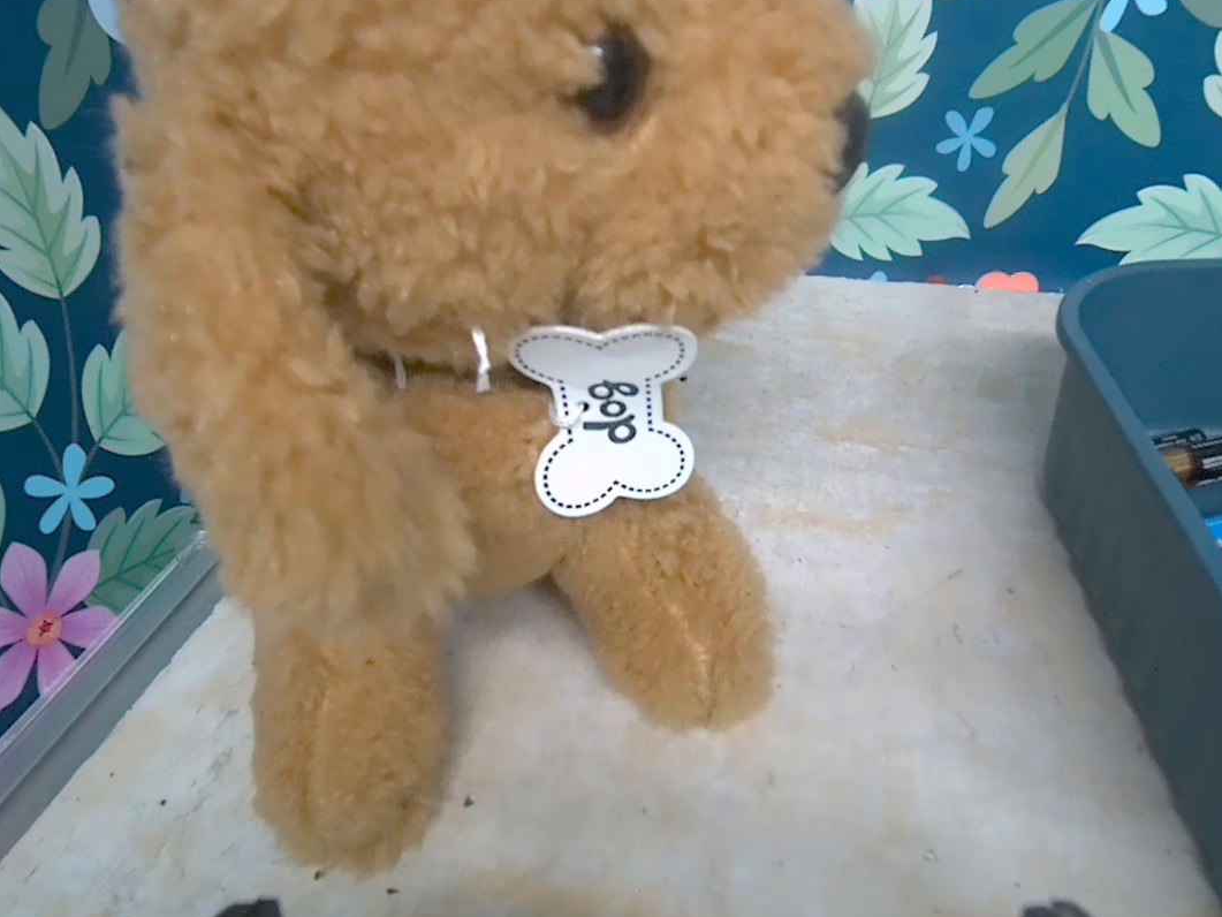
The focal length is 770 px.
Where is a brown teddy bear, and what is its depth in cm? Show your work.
Pixel: (429, 168)
Edges: (132, 345), (751, 313)
Size in the image = sqrt((751 - 132)^2 + (345 - 313)^2) = 620 px
Actual size ≈ 10.4 cm
Depth = focal length * actual size / size in the image = 770 * 10.4 / 620 = 12.9 cm
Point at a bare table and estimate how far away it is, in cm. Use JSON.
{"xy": [850, 585], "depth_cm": 25.9}
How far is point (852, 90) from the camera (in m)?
0.14
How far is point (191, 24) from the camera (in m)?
0.12
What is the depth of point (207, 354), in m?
0.12
